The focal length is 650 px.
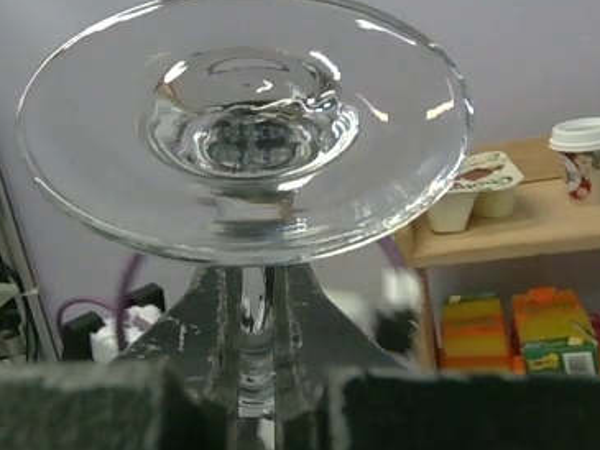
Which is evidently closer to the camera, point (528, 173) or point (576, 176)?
point (576, 176)

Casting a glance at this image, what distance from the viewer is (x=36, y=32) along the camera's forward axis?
32.97 inches

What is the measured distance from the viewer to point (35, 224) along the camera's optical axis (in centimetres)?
91.9

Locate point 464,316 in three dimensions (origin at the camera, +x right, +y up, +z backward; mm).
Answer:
(201, -111, -814)

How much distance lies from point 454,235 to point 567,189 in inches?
5.30

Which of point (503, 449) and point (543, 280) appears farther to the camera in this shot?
point (543, 280)

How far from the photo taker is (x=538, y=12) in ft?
2.559

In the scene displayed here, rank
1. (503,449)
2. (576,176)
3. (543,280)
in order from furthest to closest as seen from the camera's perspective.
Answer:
(543,280)
(576,176)
(503,449)

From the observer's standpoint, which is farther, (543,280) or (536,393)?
(543,280)

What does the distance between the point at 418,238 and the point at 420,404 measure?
0.643 m

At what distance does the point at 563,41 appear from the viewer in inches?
31.05

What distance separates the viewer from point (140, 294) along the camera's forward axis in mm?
585

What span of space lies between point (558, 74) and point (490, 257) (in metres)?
0.311

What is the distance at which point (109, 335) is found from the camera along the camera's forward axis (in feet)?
1.822

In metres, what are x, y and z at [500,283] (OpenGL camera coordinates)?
(0.266, -0.076, -0.879)

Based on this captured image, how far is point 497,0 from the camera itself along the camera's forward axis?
2.558 feet

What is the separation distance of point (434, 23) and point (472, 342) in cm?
38.9

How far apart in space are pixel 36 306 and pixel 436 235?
1.985 feet

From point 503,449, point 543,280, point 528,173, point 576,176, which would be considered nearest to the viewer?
point 503,449

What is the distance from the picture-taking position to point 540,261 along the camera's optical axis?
0.865 meters

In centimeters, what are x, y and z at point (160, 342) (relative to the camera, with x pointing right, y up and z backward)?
(-1.9, -1.6, -8.7)

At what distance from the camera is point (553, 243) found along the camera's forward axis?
615mm

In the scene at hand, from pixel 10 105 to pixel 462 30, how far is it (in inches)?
24.32
